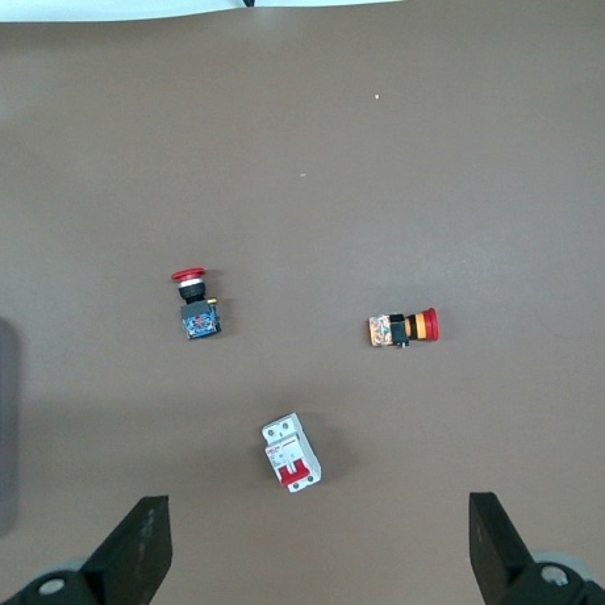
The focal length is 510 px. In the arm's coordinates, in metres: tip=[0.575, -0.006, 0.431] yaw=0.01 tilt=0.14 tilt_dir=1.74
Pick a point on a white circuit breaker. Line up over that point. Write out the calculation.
White circuit breaker: pixel (290, 453)
Going straight down, the gripper lands at: (349, 378)
Error right in the image ≈ -0.062 m
Error up in the image ≈ -0.072 m
Image right, in the arm's axes = (cos(yaw), sin(yaw)) = (cos(0.01), sin(0.01)) = (1.000, 0.010)
Image up, in the arm's axes = (-sin(yaw), cos(yaw)) = (-0.010, 1.000)
Move = error right × image right + error up × image up = -0.062 × (1.000, 0.010) + (-0.072) × (-0.010, 1.000) = (-0.061, -0.073) m
Target = tip + move = (0.575, -0.006) + (-0.061, -0.073) = (0.514, -0.079) m
Distance to move = √((-0.061)² + (-0.073)²) = 0.095 m
Lined up already (within 0.02 m)? 0.095 ≥ 0.02, so no
